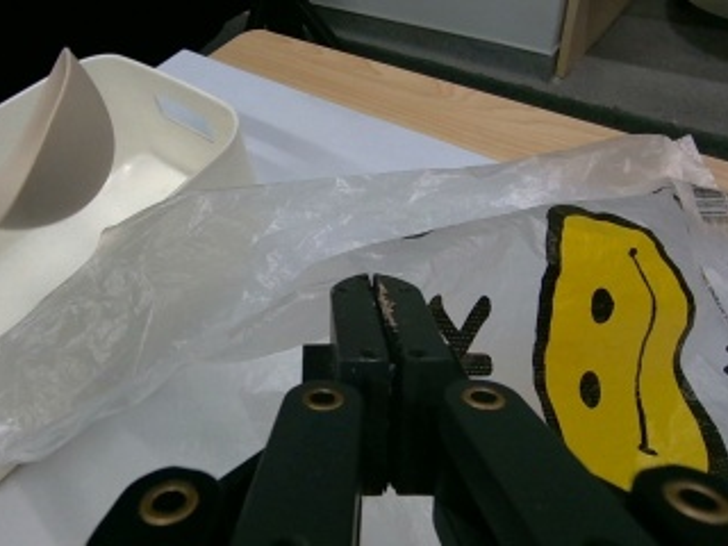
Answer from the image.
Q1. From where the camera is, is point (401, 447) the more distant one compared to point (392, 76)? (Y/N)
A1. N

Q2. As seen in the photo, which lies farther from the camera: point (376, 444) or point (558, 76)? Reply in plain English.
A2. Between point (376, 444) and point (558, 76), the one lying at greater depth is point (558, 76).

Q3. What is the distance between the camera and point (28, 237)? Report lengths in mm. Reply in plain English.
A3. As far as I can tell, point (28, 237) is 383 mm from the camera.

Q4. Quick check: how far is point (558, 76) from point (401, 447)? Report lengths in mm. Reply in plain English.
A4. The distance of point (558, 76) from point (401, 447) is about 1562 mm.

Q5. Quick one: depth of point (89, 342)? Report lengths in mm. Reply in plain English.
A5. The distance from the camera to point (89, 342) is 234 mm.

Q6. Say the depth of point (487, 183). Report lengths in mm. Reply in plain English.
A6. Point (487, 183) lies at roughly 296 mm from the camera.

